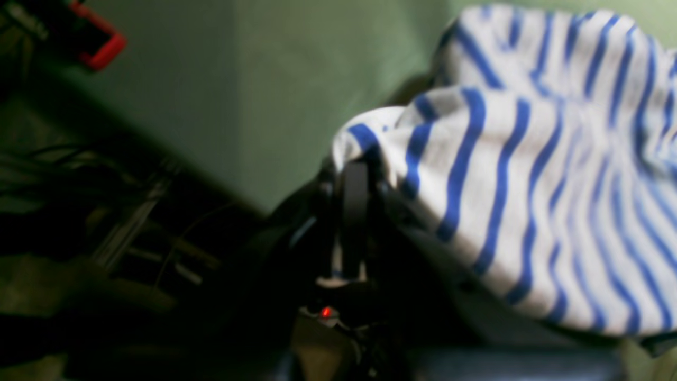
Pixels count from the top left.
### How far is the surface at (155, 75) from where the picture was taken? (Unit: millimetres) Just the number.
209

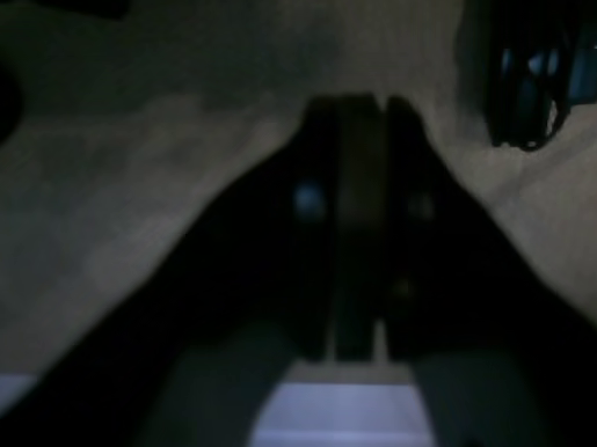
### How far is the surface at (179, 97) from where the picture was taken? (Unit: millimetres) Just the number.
698

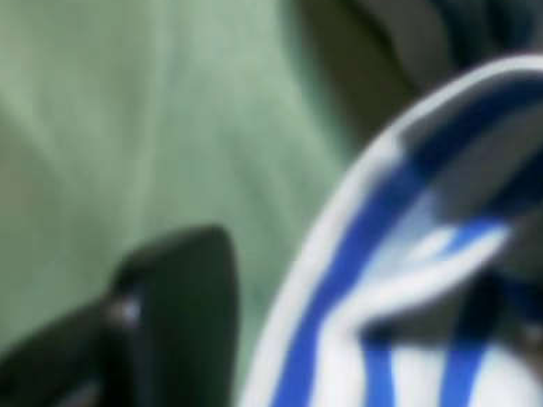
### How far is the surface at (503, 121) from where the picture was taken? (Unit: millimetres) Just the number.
98

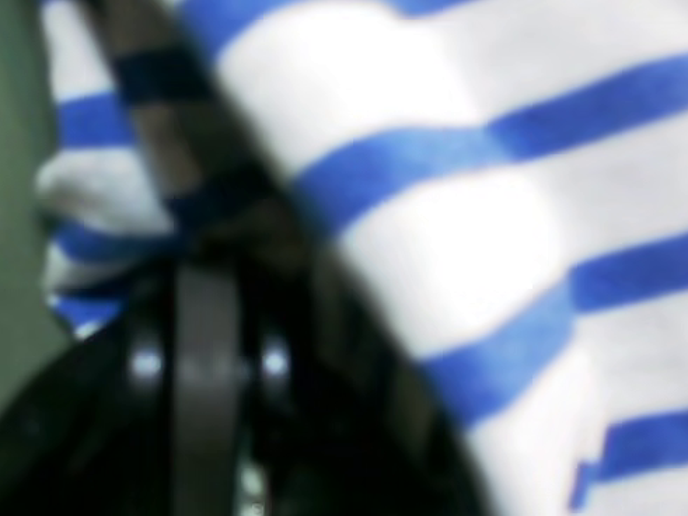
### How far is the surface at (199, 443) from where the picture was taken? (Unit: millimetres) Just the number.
91

